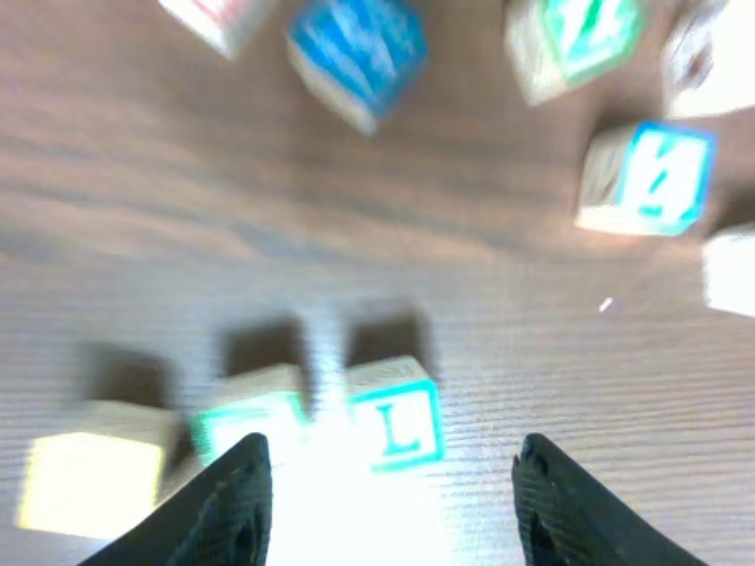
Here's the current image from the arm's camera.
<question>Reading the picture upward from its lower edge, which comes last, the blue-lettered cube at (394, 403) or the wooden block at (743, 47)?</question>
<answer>The wooden block</answer>
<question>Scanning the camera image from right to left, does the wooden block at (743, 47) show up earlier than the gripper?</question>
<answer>Yes</answer>
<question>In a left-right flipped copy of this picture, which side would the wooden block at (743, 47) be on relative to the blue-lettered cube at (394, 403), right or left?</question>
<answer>Left</answer>
